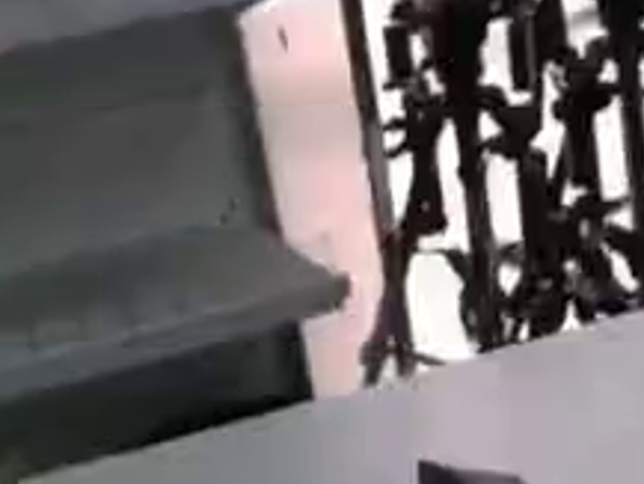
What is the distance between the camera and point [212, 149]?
1.42 m
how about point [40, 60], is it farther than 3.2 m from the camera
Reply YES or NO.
NO
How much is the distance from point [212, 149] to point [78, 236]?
0.23 m
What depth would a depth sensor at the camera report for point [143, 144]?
1.38 m
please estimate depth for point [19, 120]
1.31 m
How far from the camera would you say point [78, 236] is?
1.37 m
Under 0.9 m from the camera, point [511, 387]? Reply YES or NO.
YES
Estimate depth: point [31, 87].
1.31 m
